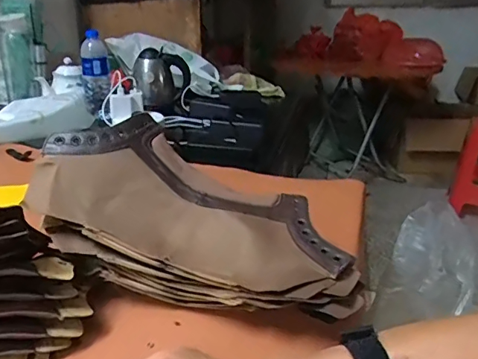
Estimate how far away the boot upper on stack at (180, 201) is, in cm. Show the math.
Endpoints: (46, 140), (350, 290)
Actual span ≈ 34.2 cm
Span in the image = sqrt((350 - 46)^2 + (290 - 140)^2) = 339 px
Focal length ≈ 460 px
Distance from the camera = focal length * actual span / span in the image = 460 * 34.2 / 339 = 46.4 cm
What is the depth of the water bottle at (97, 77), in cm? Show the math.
Endpoints: (89, 28), (96, 116)
Actual span ≈ 22.3 cm
Span in the image = sqrt((96 - 89)^2 + (116 - 28)^2) = 88 px
Distance from the camera = focal length * actual span / span in the image = 460 * 22.3 / 88 = 116.6 cm
